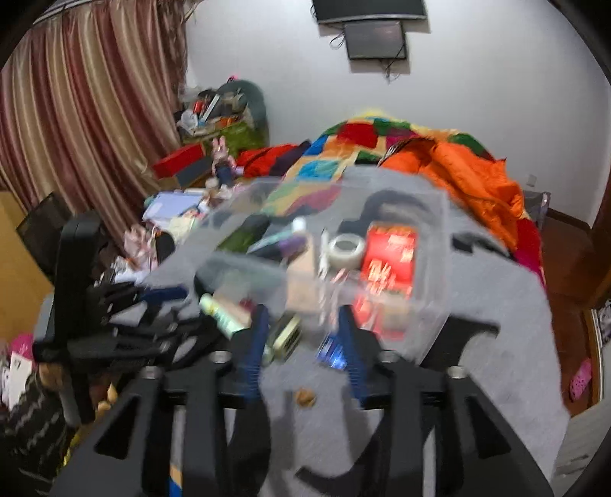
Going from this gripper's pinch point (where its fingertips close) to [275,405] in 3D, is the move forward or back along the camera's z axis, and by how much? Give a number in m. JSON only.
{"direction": "forward", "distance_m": 0.027}

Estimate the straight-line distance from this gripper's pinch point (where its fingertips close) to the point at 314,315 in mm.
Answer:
61

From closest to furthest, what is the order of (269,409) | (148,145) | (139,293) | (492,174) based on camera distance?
1. (269,409)
2. (139,293)
3. (492,174)
4. (148,145)

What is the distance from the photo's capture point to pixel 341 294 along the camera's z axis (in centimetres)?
15.0

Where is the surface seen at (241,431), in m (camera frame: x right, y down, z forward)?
(-0.045, 0.135, 0.139)

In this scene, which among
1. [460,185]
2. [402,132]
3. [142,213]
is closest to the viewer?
[460,185]

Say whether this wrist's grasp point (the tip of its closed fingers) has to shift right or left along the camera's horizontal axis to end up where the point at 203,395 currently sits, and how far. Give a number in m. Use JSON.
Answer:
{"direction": "left", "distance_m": 0.030}

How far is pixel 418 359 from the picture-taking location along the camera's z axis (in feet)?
0.520

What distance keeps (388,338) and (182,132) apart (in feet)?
7.253

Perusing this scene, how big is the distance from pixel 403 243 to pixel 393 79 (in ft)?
5.230

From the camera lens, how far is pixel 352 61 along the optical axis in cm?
120.3

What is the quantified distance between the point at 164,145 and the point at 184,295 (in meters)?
1.911

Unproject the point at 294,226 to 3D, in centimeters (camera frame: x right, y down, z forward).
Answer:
(-0.8, -3.5, 30.9)

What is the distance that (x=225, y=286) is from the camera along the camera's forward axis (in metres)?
0.235

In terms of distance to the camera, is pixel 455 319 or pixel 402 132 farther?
pixel 402 132

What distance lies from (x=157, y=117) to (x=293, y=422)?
2.106m

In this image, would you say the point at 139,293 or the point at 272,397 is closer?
the point at 272,397

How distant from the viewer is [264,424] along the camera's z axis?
143mm

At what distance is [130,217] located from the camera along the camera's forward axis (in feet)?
4.988

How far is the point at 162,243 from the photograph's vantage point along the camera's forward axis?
71.4 centimetres

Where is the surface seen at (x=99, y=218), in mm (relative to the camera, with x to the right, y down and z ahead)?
(-1391, -244, 1170)

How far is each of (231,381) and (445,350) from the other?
180 mm

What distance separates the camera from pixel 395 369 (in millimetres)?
69

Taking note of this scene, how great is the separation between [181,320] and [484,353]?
0.265 meters

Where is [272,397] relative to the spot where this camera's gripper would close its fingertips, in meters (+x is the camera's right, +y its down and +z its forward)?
(-0.023, 0.078, 0.032)

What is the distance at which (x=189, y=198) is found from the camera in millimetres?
924
